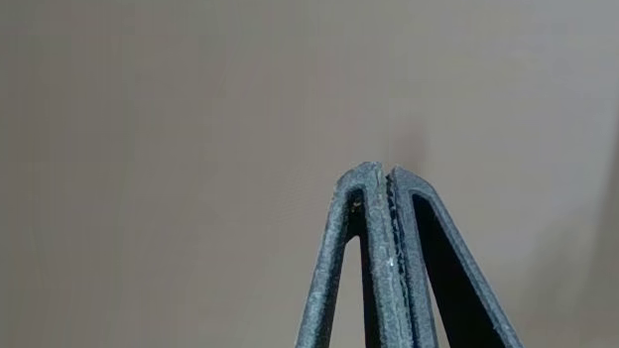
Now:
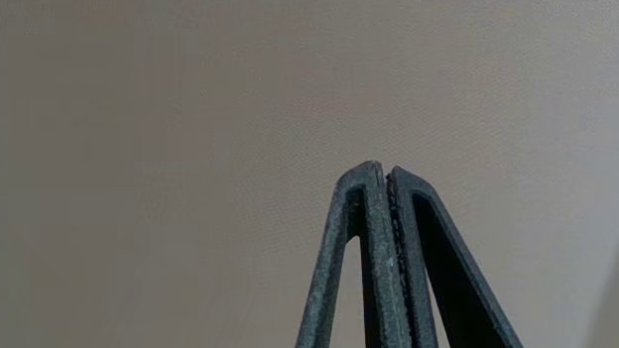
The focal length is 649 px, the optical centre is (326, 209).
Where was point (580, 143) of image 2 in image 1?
[313, 157]
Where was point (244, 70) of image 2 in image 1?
out of view
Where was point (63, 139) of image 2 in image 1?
out of view
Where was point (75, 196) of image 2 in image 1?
out of view
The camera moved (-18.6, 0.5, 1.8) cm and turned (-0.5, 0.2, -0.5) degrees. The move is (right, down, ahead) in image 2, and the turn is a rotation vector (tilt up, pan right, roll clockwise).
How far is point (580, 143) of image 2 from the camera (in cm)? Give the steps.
Same point in image 1: (313, 157)
Lens distortion: small
Without the rotation = (313, 157) rotated by (0.5, -0.2, 0.5) degrees = (311, 151)
Disparity in x = 311 - 580 = -269 px
Pixels from centre = 311 - 326 = -15 px
Depth = (focal length · move right - pixels from centre · move ahead) / disparity = (649 · (-18.6) - (-15) · 1.8) / (-269) = (-12071.4 - (-27)) / (-269) = -12044.4 / (-269) = 44.8 cm
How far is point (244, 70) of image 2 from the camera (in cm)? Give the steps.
Same point in image 1: out of view, so can't triangulate
Depth by eye ≈ 40.3 cm
